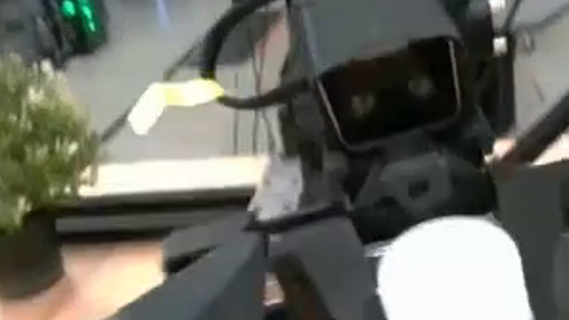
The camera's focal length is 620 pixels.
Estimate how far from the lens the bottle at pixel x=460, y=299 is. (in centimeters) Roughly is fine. approximately 13 cm
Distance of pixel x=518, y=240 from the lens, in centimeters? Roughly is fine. approximately 18 cm
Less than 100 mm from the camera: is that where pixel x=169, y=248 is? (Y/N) N
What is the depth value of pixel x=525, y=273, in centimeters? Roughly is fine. approximately 17 cm
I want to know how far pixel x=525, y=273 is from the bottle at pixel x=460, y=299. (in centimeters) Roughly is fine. approximately 5 cm
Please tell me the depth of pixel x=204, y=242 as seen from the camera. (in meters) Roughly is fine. approximately 0.22 m
